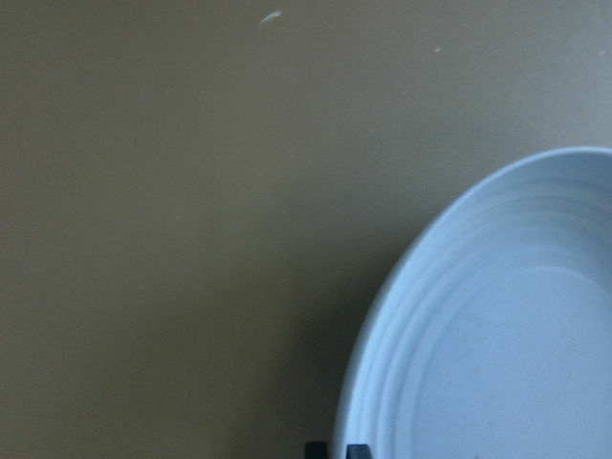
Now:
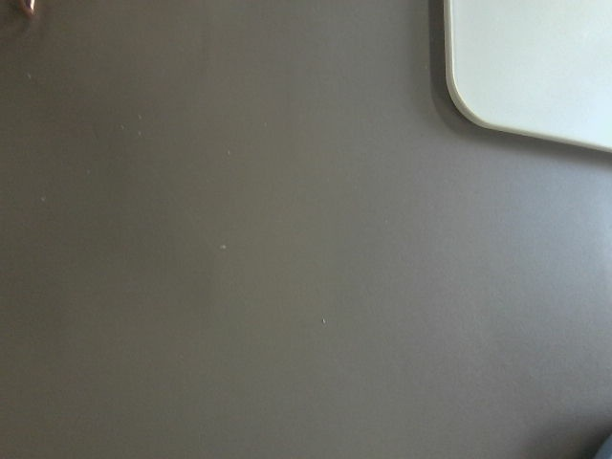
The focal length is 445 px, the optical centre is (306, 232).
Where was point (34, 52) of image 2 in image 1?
out of view
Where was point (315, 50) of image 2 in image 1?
out of view
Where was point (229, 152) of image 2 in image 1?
out of view
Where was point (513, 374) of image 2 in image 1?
out of view
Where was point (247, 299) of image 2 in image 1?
out of view
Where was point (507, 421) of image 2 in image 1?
out of view
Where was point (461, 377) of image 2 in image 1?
out of view
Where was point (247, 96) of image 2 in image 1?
out of view
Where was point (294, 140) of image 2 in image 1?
out of view
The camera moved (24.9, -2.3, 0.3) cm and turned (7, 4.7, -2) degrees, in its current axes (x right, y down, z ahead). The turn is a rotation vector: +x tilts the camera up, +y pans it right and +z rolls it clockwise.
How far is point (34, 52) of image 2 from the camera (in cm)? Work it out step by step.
In image 1: out of view, so can't triangulate
Depth ≈ 24.0 cm
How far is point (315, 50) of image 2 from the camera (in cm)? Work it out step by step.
In image 1: out of view, so can't triangulate
Depth ≈ 29.3 cm
